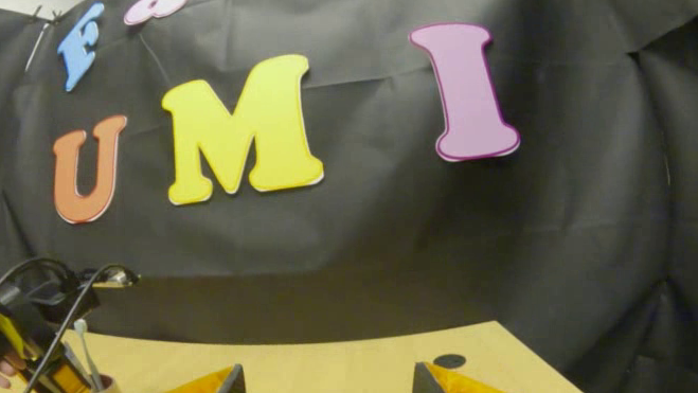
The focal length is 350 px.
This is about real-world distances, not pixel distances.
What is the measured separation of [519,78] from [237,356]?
0.844 metres

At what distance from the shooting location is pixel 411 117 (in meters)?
0.618

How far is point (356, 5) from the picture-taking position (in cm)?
67.3

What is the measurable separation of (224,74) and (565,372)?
1.098 metres

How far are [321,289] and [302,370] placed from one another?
7.25 inches

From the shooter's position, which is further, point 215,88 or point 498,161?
point 215,88

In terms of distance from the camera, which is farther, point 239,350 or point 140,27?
point 140,27

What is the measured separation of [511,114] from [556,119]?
0.340 feet

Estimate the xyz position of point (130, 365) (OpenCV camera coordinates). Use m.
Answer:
(-0.447, 0.387, 0.509)

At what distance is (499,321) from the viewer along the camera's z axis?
1.961 ft

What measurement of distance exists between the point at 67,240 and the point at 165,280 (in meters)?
0.400

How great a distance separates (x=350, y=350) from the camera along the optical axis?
58.0 cm

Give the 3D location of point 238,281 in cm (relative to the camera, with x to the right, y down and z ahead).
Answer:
(-22.6, 19.5, 65.1)

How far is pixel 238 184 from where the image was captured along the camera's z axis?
674mm

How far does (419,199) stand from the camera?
61.0 cm

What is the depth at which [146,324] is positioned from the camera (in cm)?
66.9

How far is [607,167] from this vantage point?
550mm

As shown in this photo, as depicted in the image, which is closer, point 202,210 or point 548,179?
point 548,179

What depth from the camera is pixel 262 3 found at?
27.99 inches

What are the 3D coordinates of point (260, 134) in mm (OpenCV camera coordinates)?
(-181, -148, 673)

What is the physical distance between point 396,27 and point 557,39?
1.210 ft
